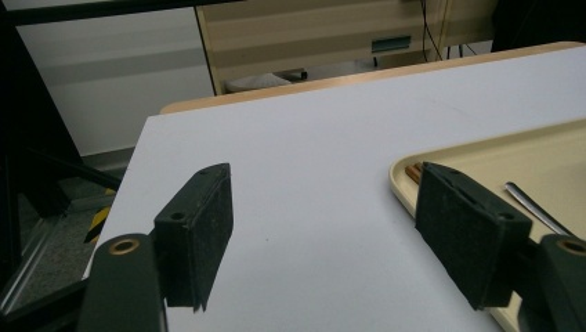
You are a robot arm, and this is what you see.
In camera coordinates, point [119, 40] has a depth of 46.5 in.
From point [228, 36] to point [147, 223] it is 49.1 in.
From the lens, point [33, 56] is about 44.8 in away.
Looking at point [147, 223] and point [15, 18], the camera sits closer to point [147, 223].
Point [460, 302] appears at a camera distance of 6.3 in.
The depth of point [228, 36] is 51.4 in.
The Euclidean distance from point [460, 302] to point [15, 18] measures 47.7 in.
